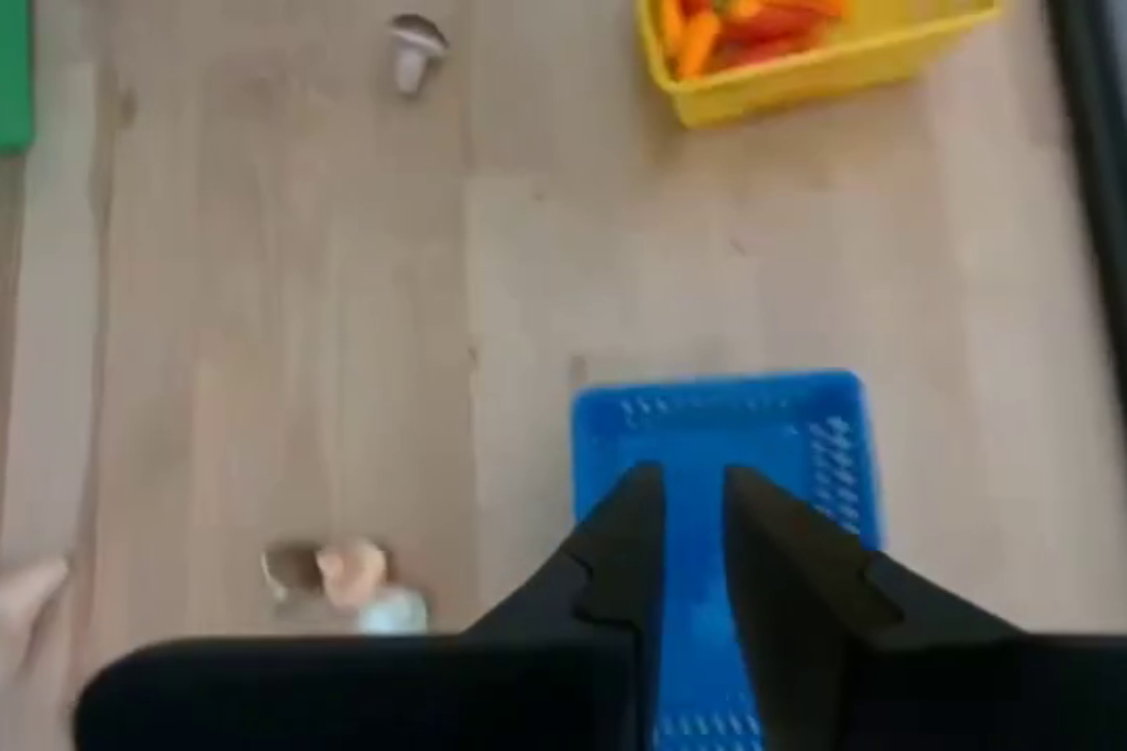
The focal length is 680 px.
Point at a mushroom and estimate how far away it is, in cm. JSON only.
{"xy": [420, 40], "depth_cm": 34.7}
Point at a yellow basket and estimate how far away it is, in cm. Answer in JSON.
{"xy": [883, 38], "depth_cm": 27.9}
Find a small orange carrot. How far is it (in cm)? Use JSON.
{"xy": [702, 53], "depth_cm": 32.3}
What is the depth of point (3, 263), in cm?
34.7
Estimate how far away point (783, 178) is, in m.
0.337
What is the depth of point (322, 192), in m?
0.346
